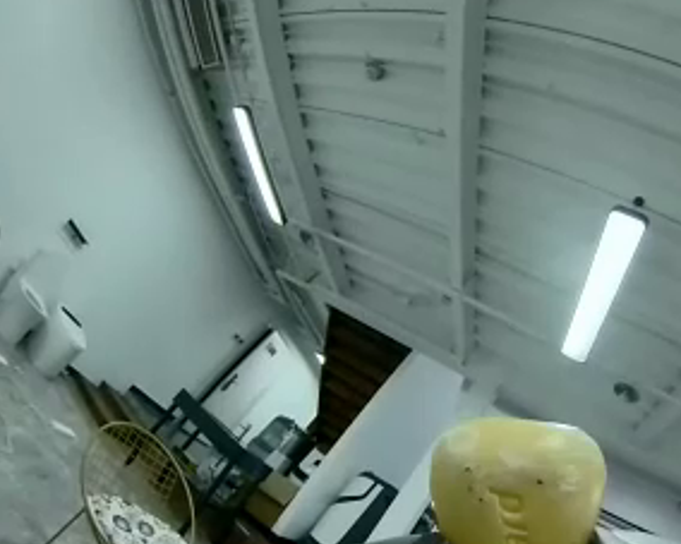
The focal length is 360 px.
<question>The surface at (205, 195) farther than the surface at (389, 475) by?</question>
<answer>118cm.</answer>
<question>The surface at (317, 180) farther than the surface at (665, 466) by?</question>
<answer>170cm.</answer>
<question>The surface at (372, 451) farther than the surface at (509, 190) by?</question>
<answer>128cm.</answer>
<question>I'd like the distance from the camera to the surface at (365, 454).</question>
<answer>331cm.</answer>
<question>How far is the surface at (665, 466) from the surface at (509, 190)?</question>
<answer>274cm.</answer>
<question>I'm wondering how far the surface at (205, 195) is from the surface at (389, 475).</question>
<answer>366cm.</answer>
